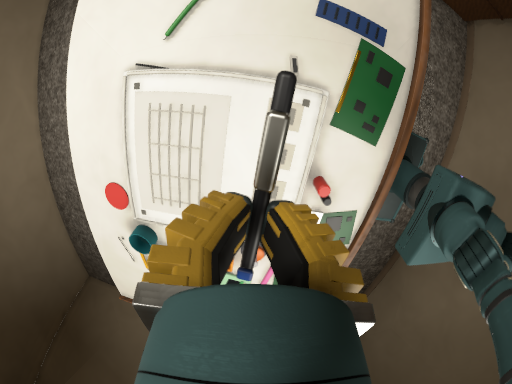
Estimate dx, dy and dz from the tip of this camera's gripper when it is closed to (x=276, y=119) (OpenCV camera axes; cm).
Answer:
(0.9, -5.2, -3.5)

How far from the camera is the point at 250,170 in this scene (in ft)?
1.705

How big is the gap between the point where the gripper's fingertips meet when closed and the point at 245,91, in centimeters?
40.0

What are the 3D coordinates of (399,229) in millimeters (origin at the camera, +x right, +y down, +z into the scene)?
(1398, 365, 1591)

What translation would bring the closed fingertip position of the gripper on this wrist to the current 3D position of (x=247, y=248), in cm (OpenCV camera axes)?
(-0.6, 1.7, 1.4)

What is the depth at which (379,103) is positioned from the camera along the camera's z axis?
1.420ft

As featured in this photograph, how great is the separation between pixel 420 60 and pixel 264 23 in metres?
0.438

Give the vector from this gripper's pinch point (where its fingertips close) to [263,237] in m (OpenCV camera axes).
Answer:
(0.004, 0.006, 0.004)

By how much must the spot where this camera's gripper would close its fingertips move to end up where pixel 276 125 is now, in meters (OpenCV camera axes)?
(0.009, -0.050, -0.033)

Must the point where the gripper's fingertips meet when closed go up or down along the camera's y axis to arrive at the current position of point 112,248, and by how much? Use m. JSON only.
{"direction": "down", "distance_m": 0.229}

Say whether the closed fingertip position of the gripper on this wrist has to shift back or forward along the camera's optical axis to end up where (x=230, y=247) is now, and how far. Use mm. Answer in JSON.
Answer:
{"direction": "back", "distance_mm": 24}

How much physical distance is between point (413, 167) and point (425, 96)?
94.8cm

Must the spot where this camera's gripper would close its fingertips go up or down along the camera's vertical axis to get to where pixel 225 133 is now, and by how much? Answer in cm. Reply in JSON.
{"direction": "up", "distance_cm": 16.3}

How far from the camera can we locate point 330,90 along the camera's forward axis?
430 mm

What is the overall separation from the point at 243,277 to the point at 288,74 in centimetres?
13.2

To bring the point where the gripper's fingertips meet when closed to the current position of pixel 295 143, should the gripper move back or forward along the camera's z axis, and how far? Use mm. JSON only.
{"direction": "forward", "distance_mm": 367}

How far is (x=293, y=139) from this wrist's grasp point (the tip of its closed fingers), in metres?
0.403

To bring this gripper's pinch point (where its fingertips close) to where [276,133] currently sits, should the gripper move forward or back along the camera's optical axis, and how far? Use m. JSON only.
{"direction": "back", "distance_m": 0.032}

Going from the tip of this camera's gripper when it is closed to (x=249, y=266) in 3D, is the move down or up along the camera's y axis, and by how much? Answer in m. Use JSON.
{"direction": "down", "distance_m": 0.033}

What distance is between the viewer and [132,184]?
54.1 cm
